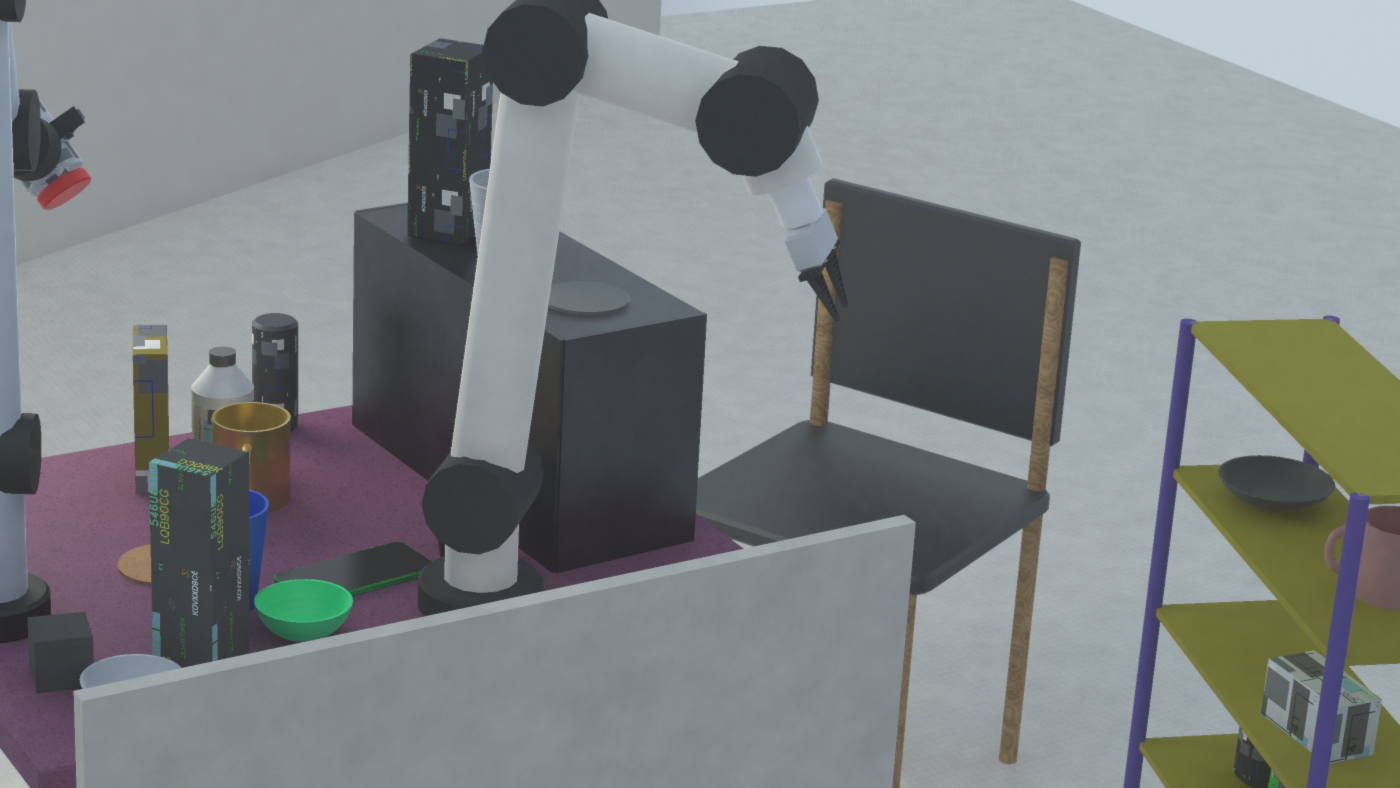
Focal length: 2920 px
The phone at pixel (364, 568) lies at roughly 10.0 ft from the camera.
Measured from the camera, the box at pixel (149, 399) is 10.4 ft away.
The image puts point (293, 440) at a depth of 11.1 ft.
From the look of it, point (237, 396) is 10.6 ft from the camera.
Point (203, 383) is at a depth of 10.6 ft.
